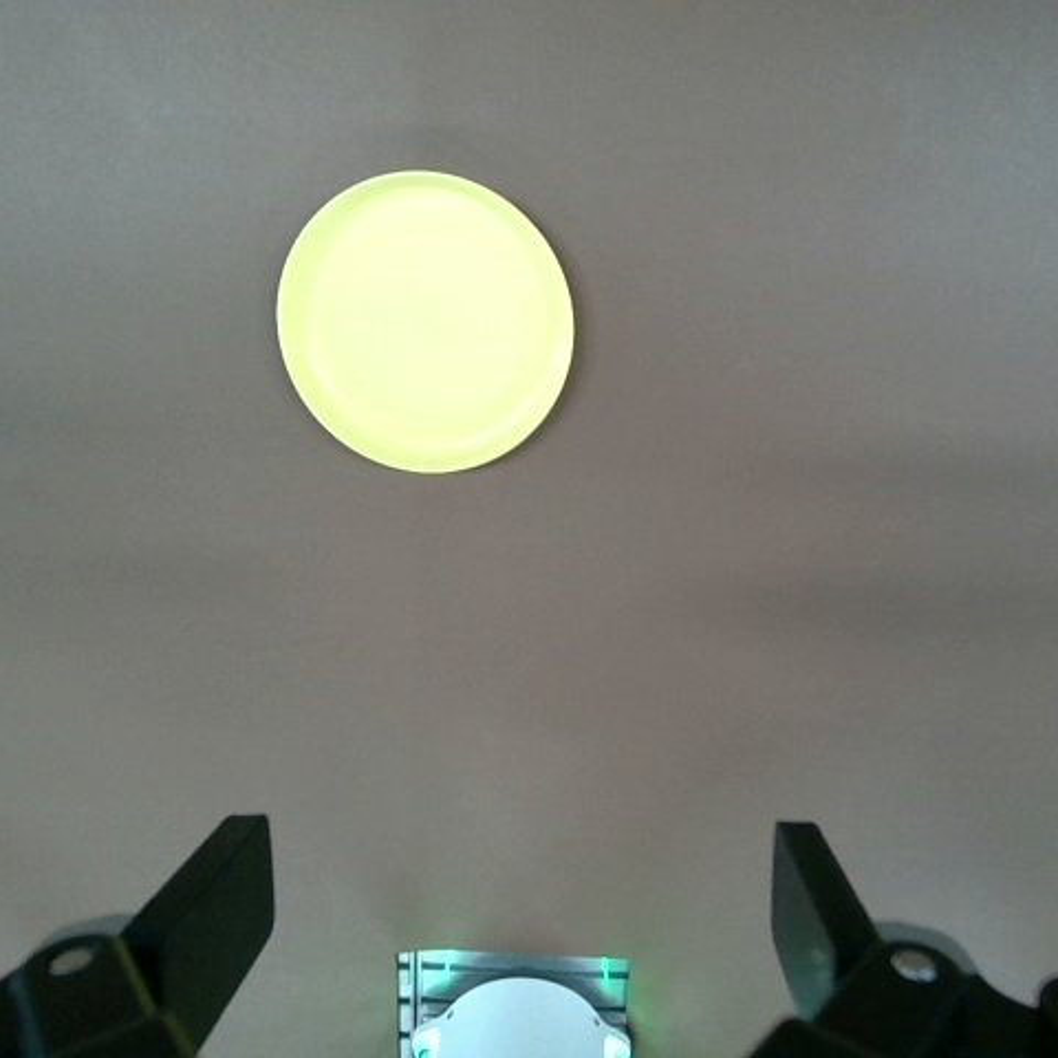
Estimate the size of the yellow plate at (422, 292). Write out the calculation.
Physical size ≈ 18.5 cm
Edges: (425, 173), (425, 470)
Size in the image = 470 - 173 = 297 px
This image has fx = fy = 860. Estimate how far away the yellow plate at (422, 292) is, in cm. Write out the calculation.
Distance = focal length · physical size / size in the image = 860 · 18.5 / 297 = 53.6 cm
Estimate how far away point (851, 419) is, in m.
0.572
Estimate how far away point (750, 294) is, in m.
0.546
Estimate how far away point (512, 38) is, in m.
0.498
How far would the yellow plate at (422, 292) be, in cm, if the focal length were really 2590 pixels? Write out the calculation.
Distance = focal length · physical size / size in the image = 2590 · 18.5 / 297 = 161.3 cm
